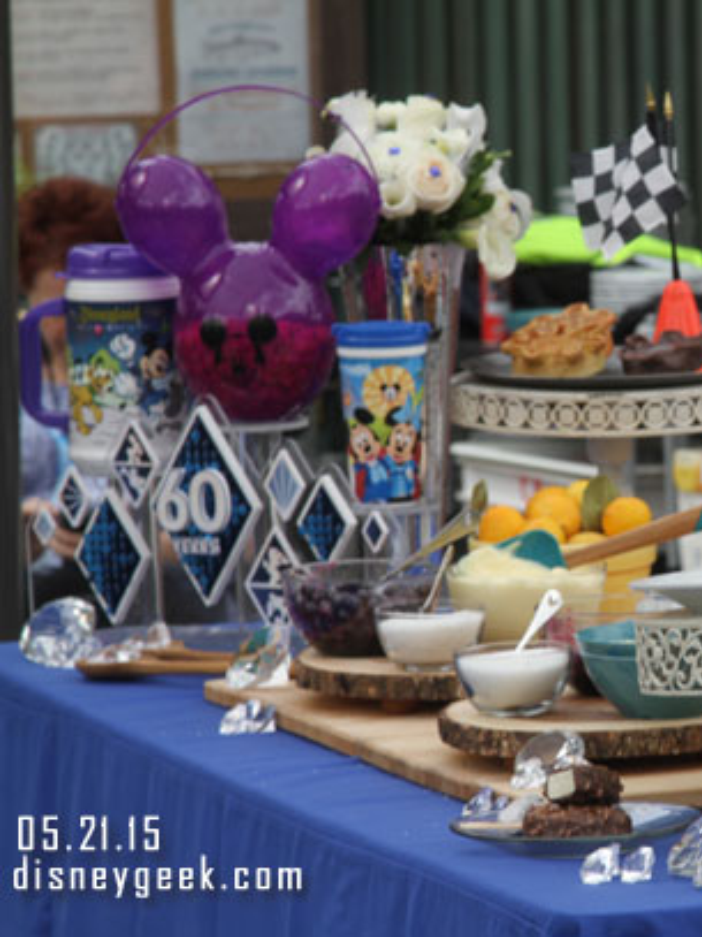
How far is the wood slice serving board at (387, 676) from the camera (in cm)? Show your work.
Edge pixels: (290, 673), (463, 692)
Physical size ≈ 19.4 cm
Apparent size = sqrt((463 - 290)^2 + (692 - 673)^2) = 174 px
Focal length ≈ 4290 px
Distance = focal length * physical size / apparent size = 4290 * 19.4 / 174 = 478.3 cm
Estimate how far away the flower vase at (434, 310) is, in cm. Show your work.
Edge pixels: (403, 250), (385, 505)
Physical size ≈ 32.7 cm
Apparent size = sqrt((403 - 385)^2 + (505 - 250)^2) = 256 px
Distance = focal length * physical size / apparent size = 4290 * 32.7 / 256 = 548.0 cm
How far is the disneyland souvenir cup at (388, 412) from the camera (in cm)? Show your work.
Edge pixels: (381, 320), (381, 503)
Physical size ≈ 22.2 cm
Apparent size = 503 - 320 = 183 px
Distance = focal length * physical size / apparent size = 4290 * 22.2 / 183 = 520.4 cm
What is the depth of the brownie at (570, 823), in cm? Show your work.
Edge pixels: (521, 823), (632, 823)
Physical size ≈ 9.8 cm
Apparent size = 632 - 521 = 111 px
Distance = focal length * physical size / apparent size = 4290 * 9.8 / 111 = 378.8 cm
